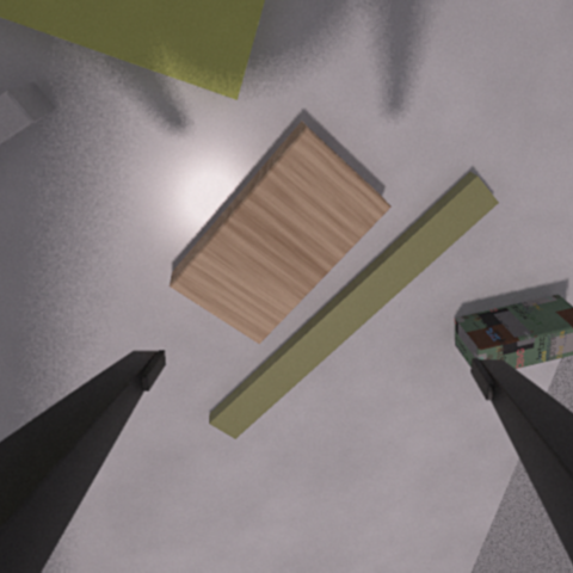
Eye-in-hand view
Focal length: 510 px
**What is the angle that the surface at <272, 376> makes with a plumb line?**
89 degrees.

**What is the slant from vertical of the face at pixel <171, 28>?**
90 degrees.

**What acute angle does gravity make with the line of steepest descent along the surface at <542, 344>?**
90 degrees.

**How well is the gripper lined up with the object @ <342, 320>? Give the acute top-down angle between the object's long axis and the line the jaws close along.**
45 degrees.

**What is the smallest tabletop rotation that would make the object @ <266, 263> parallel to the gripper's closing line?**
48 degrees.

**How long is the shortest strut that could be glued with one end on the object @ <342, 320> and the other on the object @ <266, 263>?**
18 millimeters.

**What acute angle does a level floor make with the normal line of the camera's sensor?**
62 degrees.

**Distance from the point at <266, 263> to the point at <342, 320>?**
54 millimeters.

